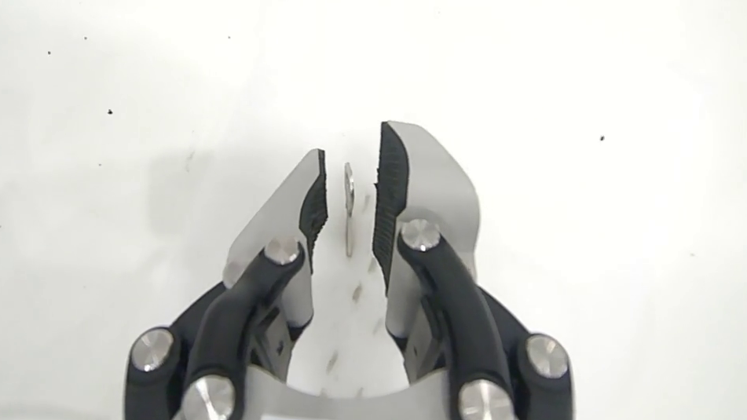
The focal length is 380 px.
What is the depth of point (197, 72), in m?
0.155
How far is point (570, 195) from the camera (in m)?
0.150
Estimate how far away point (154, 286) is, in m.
0.149
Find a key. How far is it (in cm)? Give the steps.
Pixel: (349, 210)
Edge pixels: (349, 163), (349, 257)
Size in the image = 257 - 163 = 94 px
Real size ≈ 3.7 cm
Depth = focal length × real size / size in the image = 380 × 3.7 / 94 = 15.0 cm
